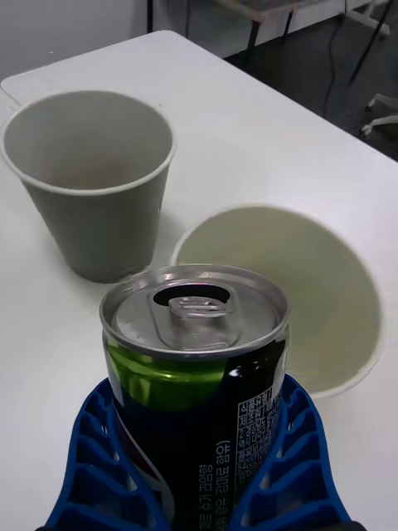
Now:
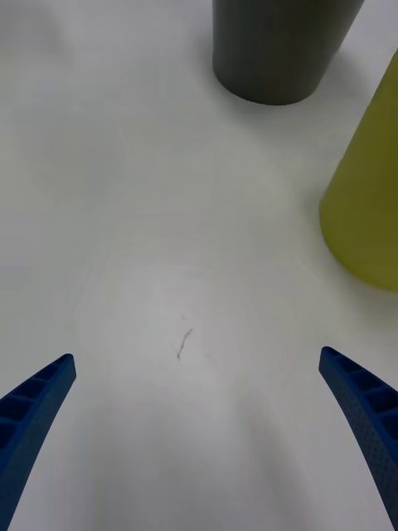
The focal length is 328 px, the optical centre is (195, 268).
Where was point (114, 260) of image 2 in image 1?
[22, 487]
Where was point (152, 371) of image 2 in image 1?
out of view
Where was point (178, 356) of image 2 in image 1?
out of view
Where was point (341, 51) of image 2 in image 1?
[164, 214]
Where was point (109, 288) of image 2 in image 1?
[23, 518]
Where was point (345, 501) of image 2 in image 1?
out of view
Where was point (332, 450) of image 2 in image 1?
out of view
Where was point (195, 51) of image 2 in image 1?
[47, 250]
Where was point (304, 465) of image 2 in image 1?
out of view
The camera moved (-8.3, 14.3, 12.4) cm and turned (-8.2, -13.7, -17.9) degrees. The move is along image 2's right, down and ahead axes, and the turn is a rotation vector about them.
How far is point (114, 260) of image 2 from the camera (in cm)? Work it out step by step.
In image 1: (22, 487)
Lens distortion: too large to triangulate
Estimated depth ~ 31.4 cm
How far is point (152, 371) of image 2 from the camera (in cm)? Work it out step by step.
In image 1: out of view, so can't triangulate
Estimated depth ~ 27.7 cm
